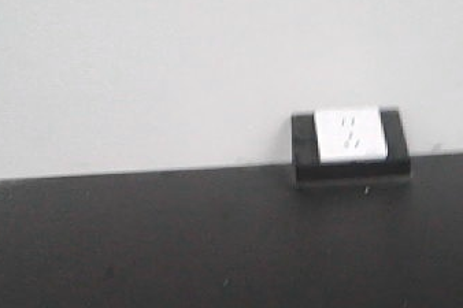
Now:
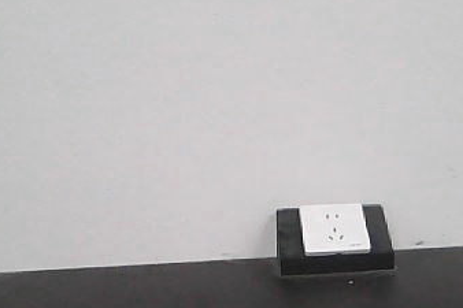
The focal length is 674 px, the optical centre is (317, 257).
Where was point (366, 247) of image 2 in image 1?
[382, 154]
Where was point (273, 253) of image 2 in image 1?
[288, 160]
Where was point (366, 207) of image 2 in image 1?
[383, 111]
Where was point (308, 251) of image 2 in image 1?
[324, 159]
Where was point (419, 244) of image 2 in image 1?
[436, 147]
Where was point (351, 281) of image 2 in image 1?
[367, 188]
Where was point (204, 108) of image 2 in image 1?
[214, 7]
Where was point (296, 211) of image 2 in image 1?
[311, 117]
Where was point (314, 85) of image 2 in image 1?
out of view
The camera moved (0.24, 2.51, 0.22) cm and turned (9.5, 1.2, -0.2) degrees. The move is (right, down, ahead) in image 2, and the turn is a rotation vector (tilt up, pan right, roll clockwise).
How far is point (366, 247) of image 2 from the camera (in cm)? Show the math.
In image 1: (382, 154)
Lens distortion: small
Corrected for the turn = (382, 154) rotated by (-9.5, -1.2, 0.2) degrees = (367, 267)
Shift in y = 267 - 247 = 20 px
Pixels from centre = 267 - 257 = 10 px
Depth = (focal length · move down - pixels from centre · move ahead) / shift = (674 · 2.51 - 10 · 0.22) / 20 = (1691.74 - 2.2) / 20 = 1689.54 / 20 = 84.5 cm
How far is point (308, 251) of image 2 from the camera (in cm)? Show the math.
In image 1: (324, 159)
Lens distortion: small
Corrected for the turn = (324, 159) rotated by (-9.5, -1.2, 0.2) degrees = (310, 271)
Shift in y = 271 - 251 = 20 px
Pixels from centre = 271 - 257 = 14 px
Depth = (focal length · move down - pixels from centre · move ahead) / shift = (674 · 2.51 - 14 · 0.22) / 20 = (1691.74 - 3.08) / 20 = 1688.66 / 20 = 84.4 cm
